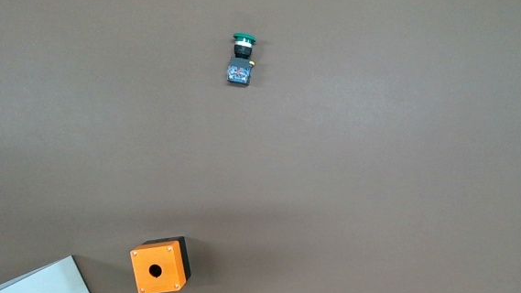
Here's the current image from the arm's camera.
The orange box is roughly 88 millimeters across.
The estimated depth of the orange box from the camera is 584 millimeters.
